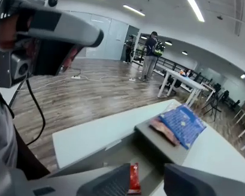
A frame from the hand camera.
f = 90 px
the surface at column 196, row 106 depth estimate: 221 cm.
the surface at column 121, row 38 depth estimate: 525 cm.
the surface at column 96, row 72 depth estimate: 305 cm.
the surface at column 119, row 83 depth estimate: 261 cm.
